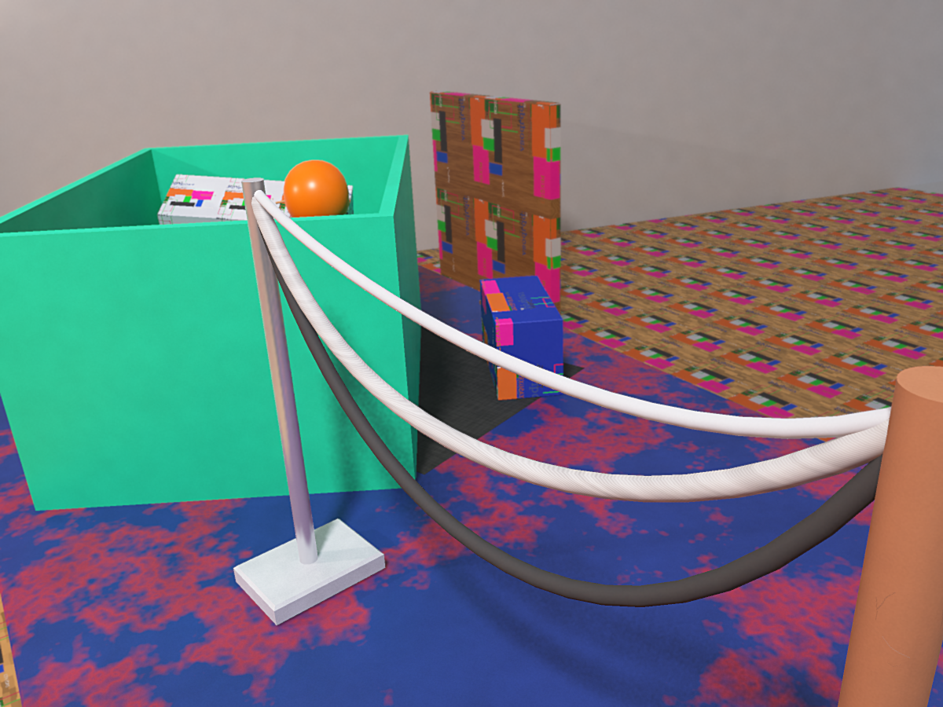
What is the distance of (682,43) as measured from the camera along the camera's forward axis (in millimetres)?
4138

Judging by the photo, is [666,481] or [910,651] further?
[666,481]

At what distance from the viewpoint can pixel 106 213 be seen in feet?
2.56

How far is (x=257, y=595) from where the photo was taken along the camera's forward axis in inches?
20.33

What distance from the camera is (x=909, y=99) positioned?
15.482ft

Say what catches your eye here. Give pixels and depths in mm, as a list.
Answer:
- box (521,332): 756 mm

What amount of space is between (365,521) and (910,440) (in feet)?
1.53

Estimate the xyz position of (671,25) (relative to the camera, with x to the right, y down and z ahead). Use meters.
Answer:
(1.010, -1.656, 4.084)

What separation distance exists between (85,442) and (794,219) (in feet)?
14.10

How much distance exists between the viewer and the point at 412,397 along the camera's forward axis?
674 millimetres

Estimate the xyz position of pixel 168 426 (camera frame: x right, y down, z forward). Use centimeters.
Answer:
(-23.0, 5.5, 61.5)

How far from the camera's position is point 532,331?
2.484 ft

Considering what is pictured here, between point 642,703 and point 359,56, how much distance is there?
361.7 centimetres

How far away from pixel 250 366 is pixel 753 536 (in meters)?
0.38

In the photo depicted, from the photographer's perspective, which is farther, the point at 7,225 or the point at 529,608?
the point at 7,225

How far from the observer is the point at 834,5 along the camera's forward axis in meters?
4.34

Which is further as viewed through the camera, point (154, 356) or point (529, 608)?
point (154, 356)

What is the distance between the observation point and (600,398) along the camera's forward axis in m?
0.28
